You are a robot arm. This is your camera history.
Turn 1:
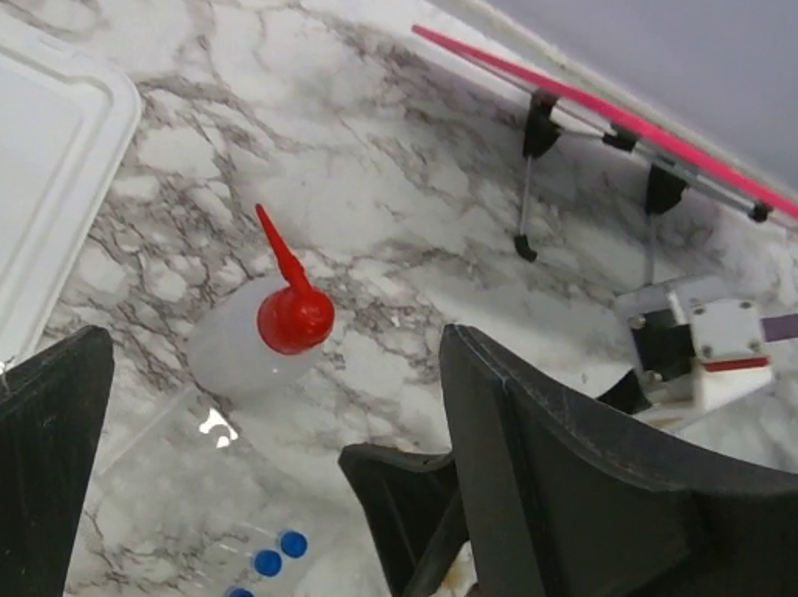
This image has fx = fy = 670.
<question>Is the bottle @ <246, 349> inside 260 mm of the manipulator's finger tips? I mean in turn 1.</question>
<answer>Yes.</answer>
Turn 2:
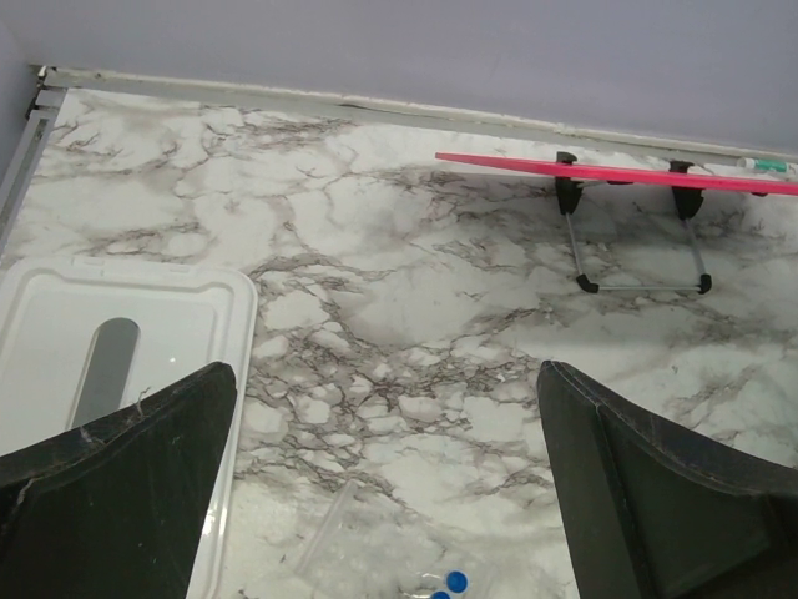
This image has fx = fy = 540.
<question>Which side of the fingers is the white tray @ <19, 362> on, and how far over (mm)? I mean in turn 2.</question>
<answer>left 310</answer>
